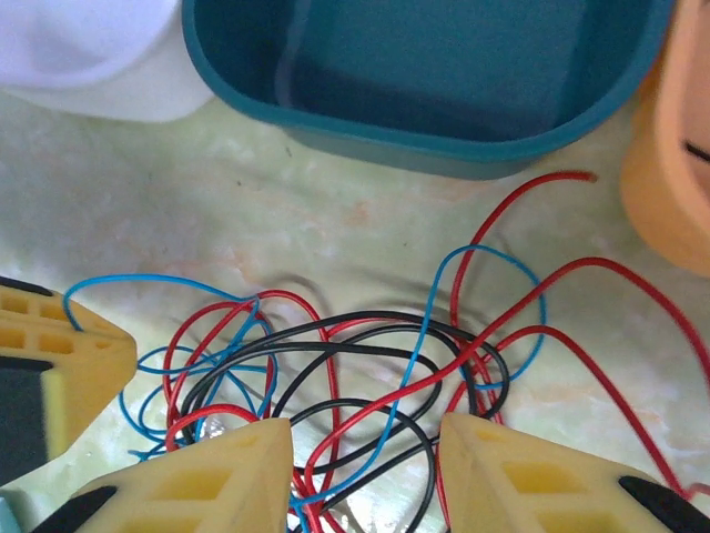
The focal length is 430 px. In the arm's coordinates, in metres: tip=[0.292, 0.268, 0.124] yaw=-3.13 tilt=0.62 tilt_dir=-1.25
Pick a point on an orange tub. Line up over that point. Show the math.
Orange tub: pixel (667, 167)
Going straight down, the gripper lands at: (408, 391)
Offset right in the picture ≈ 0.082 m
Offset up in the picture ≈ 0.067 m
Picture right, in the arm's axes = (cos(yaw), sin(yaw)) = (cos(-3.13), sin(-3.13)) = (-1.000, -0.012)
Picture up, in the arm's axes = (-sin(yaw), cos(yaw)) = (0.012, -1.000)
Move = offset right × picture right + offset up × picture up = 0.082 × (-1.000, -0.012) + 0.067 × (0.012, -1.000) = (-0.081, -0.068) m
Target = tip + move = (0.292, 0.268) + (-0.081, -0.068) = (0.211, 0.200) m
Length of the move = √((-0.081)² + (-0.068)²) = 0.106 m
Already lined up (within 0.02 m)? 0.106 ≥ 0.02, so no
